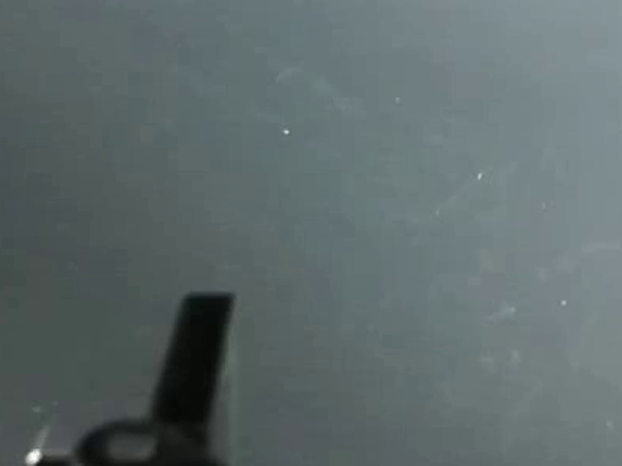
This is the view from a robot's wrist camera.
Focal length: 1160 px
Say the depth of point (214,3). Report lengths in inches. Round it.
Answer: Maybe 21 inches.
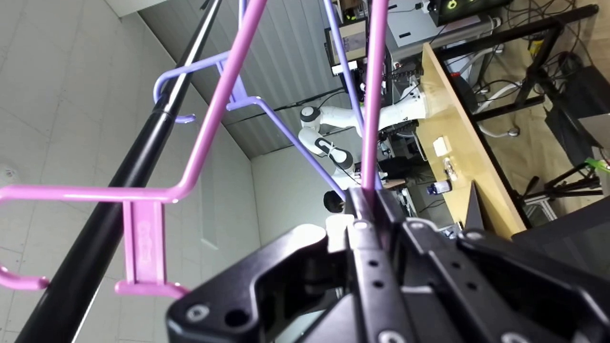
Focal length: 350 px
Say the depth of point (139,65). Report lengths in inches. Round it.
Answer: Maybe 121 inches.
